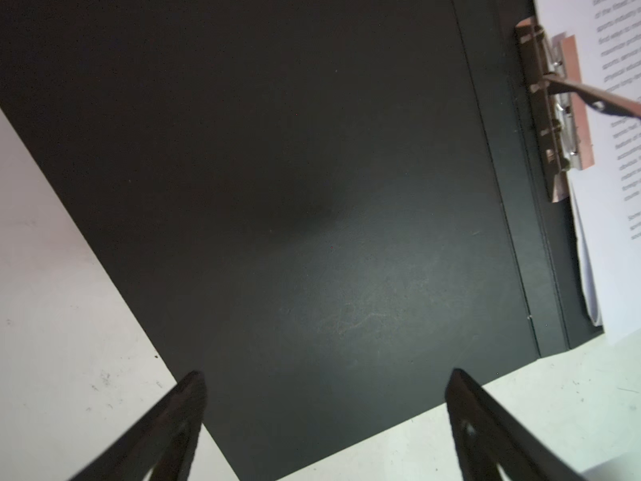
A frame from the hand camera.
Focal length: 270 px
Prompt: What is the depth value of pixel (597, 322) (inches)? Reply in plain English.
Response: The z-distance from the camera to pixel (597, 322) is 7.6 in.

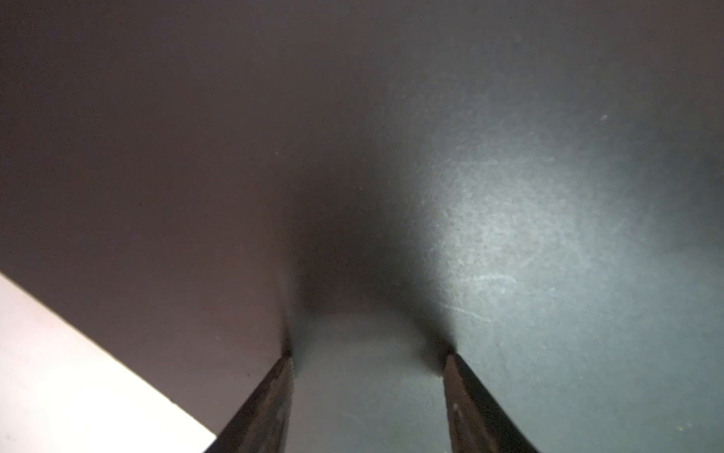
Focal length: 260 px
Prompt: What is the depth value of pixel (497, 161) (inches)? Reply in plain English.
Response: The z-distance from the camera to pixel (497, 161) is 2.7 in.

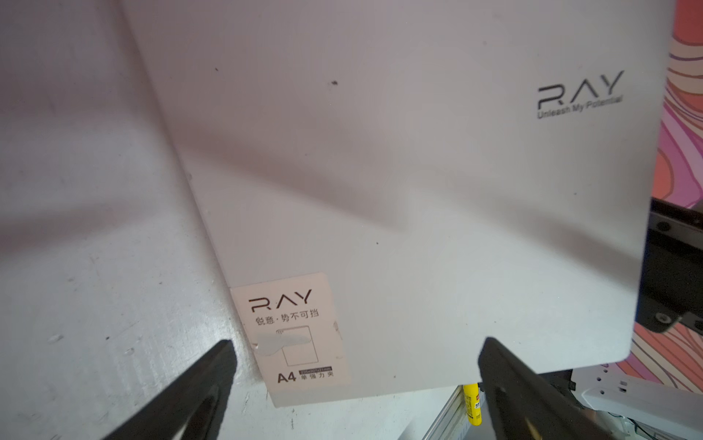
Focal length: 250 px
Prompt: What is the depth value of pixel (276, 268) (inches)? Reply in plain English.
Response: The z-distance from the camera to pixel (276, 268) is 5.6 in.

